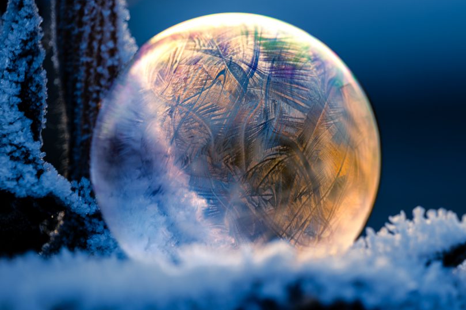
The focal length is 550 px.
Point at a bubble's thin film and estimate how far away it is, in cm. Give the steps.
Pixel: (235, 140)
Opposite edges: (93, 147), (376, 136)
Size in the image = √((376 − 93)² + (147 − 136)²) = 283 px
Actual size ≈ 3.9 cm
Depth = focal length × actual size / size in the image = 550 × 3.9 / 283 = 7.6 cm
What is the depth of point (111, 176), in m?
0.076
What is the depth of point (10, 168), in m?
0.077
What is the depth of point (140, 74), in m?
0.077
